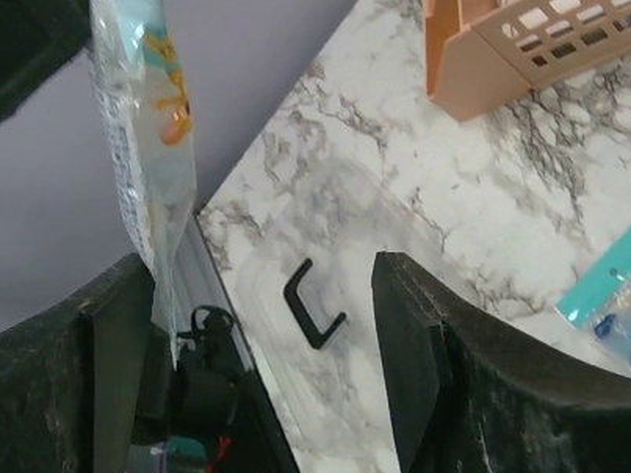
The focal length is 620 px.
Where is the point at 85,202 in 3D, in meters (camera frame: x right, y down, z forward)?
(-0.272, -0.040, 0.717)

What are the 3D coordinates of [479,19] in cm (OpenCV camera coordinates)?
(10.4, -13.7, 38.4)

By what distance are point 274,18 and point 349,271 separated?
30.8cm

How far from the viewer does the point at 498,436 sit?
0.069m

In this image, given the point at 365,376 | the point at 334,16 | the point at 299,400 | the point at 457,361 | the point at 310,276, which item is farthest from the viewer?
the point at 334,16

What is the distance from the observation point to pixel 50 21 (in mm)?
148

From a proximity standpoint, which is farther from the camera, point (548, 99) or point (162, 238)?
point (548, 99)

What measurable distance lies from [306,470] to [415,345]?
41.8 centimetres

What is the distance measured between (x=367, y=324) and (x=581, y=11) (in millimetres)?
269

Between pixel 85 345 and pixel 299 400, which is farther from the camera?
pixel 299 400

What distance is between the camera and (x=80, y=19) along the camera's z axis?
0.482 feet

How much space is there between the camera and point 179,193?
13.7 cm

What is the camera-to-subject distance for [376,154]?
549 millimetres

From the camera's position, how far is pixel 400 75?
560 mm

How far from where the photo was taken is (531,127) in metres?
0.441

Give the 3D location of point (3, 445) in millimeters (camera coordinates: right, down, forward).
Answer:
(-35, 23, 69)

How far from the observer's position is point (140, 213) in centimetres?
13.2

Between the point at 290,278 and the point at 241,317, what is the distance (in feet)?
0.314

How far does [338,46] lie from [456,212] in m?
0.268

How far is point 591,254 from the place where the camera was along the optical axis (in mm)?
382

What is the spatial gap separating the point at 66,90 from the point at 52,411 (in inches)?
24.07

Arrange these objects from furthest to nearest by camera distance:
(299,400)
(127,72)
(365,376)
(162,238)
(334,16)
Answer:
(334,16) > (299,400) > (365,376) > (162,238) > (127,72)

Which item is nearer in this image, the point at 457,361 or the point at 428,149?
the point at 457,361
